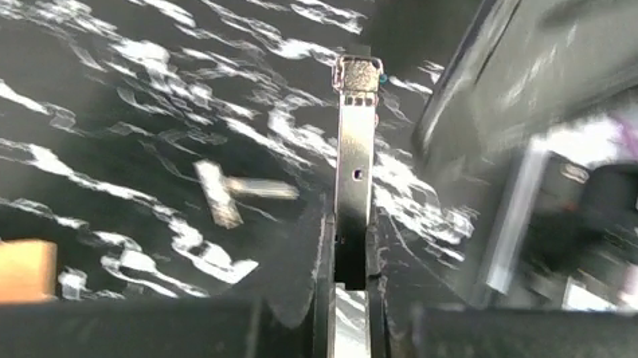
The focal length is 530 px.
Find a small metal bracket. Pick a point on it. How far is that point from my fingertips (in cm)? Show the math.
Where the fingertips would meet: at (353, 216), depth ≈ 14.9 cm
Small metal bracket: at (356, 75), depth ≈ 12.2 cm
Ahead = object depth − fingertip depth = 12.2 − 14.9 = -2.7 cm
Right of the fingertips ≈ 0.1 cm
Down from the fingertips ≈ -3.6 cm
Distance = √(ahead² + right² + down²) = √((-2.7)² + 0.1² + (-3.6)²) = 4.5 cm
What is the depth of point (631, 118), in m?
0.637
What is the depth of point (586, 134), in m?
0.597
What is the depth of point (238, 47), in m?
0.508
